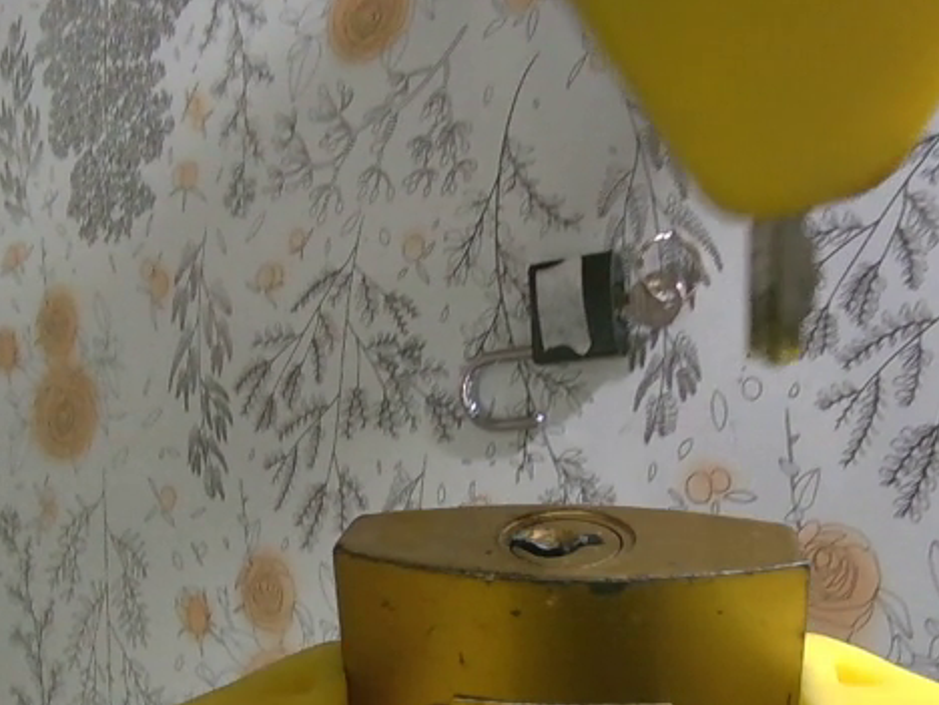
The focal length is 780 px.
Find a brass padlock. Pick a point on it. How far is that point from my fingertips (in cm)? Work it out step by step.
Where the fingertips would meet: at (579, 685), depth ≈ 9.4 cm
Brass padlock: at (572, 677), depth ≈ 7.5 cm
Forward = object depth - fingertip depth = 7.5 - 9.4 = -1.9 cm
Right of the fingertips ≈ -0.1 cm
Down from the fingertips ≈ -0.8 cm
Distance = √(forward² + right² + down²) = √((-1.9)² + (-0.1)² + (-0.8)²) = 2.1 cm
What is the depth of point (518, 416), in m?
0.25
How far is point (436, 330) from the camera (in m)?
0.27
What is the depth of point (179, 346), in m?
0.32
